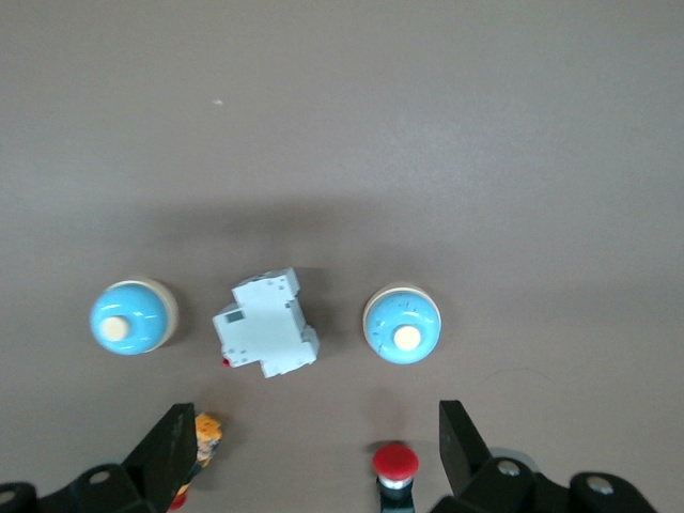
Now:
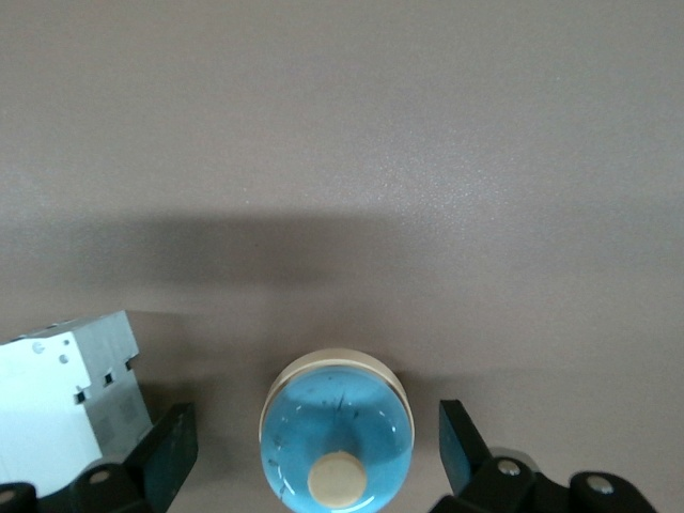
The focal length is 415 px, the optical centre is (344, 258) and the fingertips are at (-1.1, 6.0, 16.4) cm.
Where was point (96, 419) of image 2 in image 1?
[293, 316]
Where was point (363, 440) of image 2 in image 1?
[418, 323]
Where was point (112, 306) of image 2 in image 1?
[285, 264]
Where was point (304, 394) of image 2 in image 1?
[389, 303]
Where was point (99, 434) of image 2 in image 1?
[295, 323]
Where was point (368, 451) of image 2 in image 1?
[420, 327]
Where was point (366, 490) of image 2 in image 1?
[420, 342]
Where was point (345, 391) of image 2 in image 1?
[408, 301]
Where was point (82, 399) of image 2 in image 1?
[288, 306]
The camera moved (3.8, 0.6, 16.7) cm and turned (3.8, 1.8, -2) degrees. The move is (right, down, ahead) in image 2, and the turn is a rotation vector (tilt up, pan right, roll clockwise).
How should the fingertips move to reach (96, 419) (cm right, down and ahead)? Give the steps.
Match in image 1: (293, 316)
Lens distortion: small
Corrected for the turn = (293, 316) rotated by (-3.8, -1.8, 2) degrees = (277, 343)
Disparity in x = 277 - 96 = 181 px
Pixels from centre = 277 - 344 = -67 px
Depth = (focal length * move right - pixels from centre * move ahead) / disparity = (415 * 3.8 - (-67) * 16.7) / 181 = (1577 - (-1118.9)) / 181 = 2695.9 / 181 = 14.9 cm
Right of the camera: about -9.0 cm
Down from the camera: about 5.9 cm
From the fingertips = (right, down, depth) - fingertips = (-9.0, 5.9, 14.9) - (-1.1, 6.0, 16.4) = (-7.9, -0.1, -1.5) cm
Between the fingers? no
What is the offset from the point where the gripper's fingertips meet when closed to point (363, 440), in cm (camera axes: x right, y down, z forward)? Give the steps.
Match in image 1: (418, 323)
Lens distortion: small
Corrected for the turn = (418, 323) rotated by (-3.8, -1.8, 2) degrees = (403, 353)
Disparity in y = 353 - 440 = -87 px
Pixels from centre = 353 - 258 = 95 px
Depth = (focal length * move down - pixels from centre * move ahead) / disparity = (415 * 0.6 - 95 * 16.7) / (-87) = (249 - 1586.5) / (-87) = -1337.5 / (-87) = 15.4 cm
Right of the camera = (x - centre x) * depth / focal length = (363 - 344) * 15.4 / 415 = 0.7 cm
Down from the camera = (y - centre y) * depth / focal length = (440 - 258) * 15.4 / 415 = 6.8 cm
From the fingertips = (right, down, depth) - fingertips = (0.7, 6.8, 15.4) - (-1.1, 6.0, 16.4) = (1.8, 0.8, -1.0) cm
Between the fingers? yes
